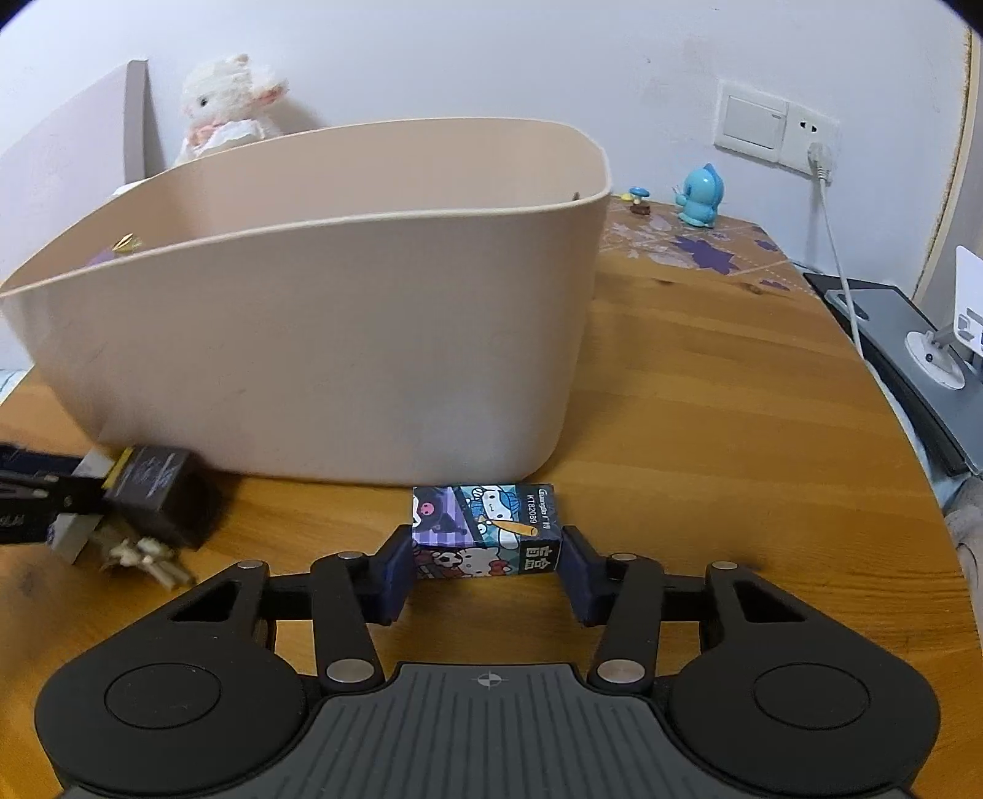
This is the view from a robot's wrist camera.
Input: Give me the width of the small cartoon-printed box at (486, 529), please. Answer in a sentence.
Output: To grasp the small cartoon-printed box at (486, 529), the gripper must open about 4.3 centimetres.
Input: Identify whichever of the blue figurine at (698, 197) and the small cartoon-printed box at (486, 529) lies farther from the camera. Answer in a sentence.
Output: Of the blue figurine at (698, 197) and the small cartoon-printed box at (486, 529), the more distant from the viewpoint is the blue figurine.
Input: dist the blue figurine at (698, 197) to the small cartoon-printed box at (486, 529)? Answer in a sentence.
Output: distance from the blue figurine at (698, 197) to the small cartoon-printed box at (486, 529) is roughly 43.6 centimetres
